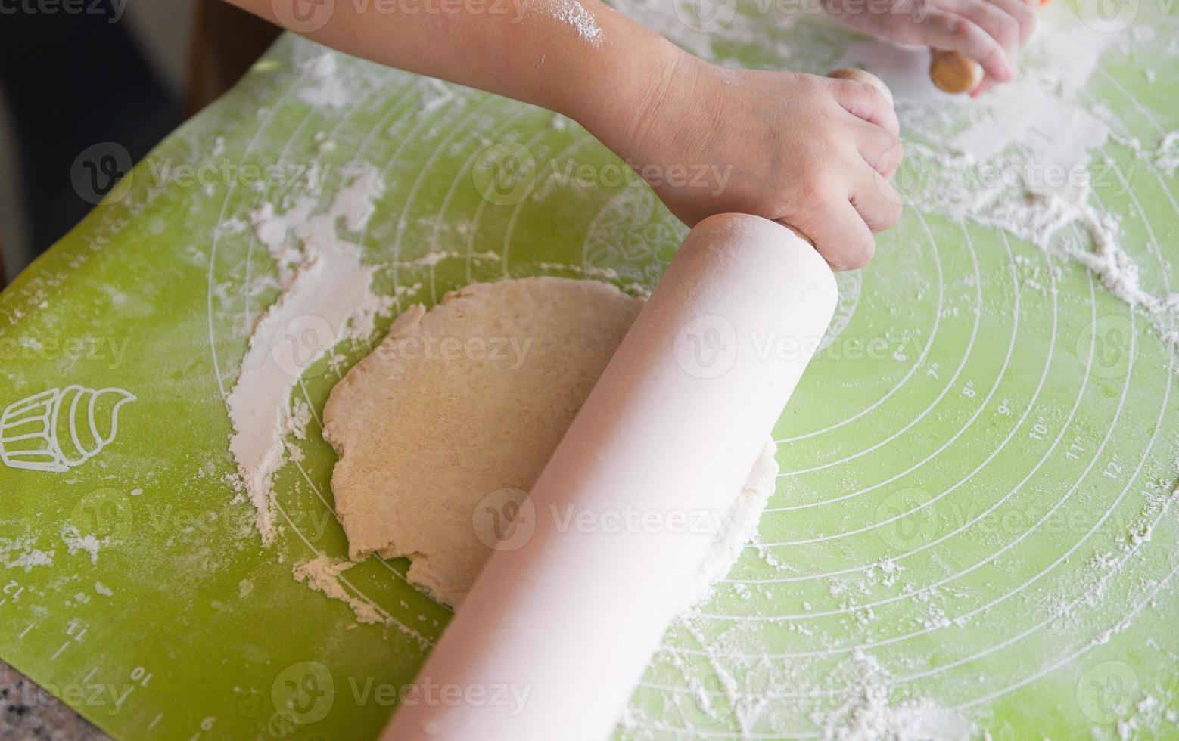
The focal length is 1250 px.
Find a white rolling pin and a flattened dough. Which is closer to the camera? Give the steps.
White rolling pin: at (634, 466), depth ≈ 37.7 cm
Flattened dough: at (480, 420), depth ≈ 43.1 cm
Comparison: 37.7 < 43.1
Closer: white rolling pin
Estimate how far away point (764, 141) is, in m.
0.449
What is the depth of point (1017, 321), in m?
0.483
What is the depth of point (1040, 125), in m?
0.544
